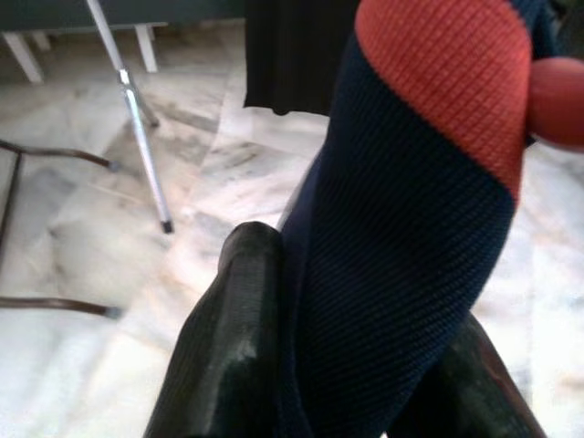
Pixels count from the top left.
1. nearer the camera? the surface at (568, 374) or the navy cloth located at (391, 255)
the navy cloth located at (391, 255)
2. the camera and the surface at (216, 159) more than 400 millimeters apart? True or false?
true
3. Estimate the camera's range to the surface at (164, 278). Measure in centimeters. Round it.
84 centimeters
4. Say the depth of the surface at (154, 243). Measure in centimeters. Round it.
89 centimeters
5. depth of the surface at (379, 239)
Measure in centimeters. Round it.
6 centimeters
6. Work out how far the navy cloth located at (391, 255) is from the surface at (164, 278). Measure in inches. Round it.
34 inches
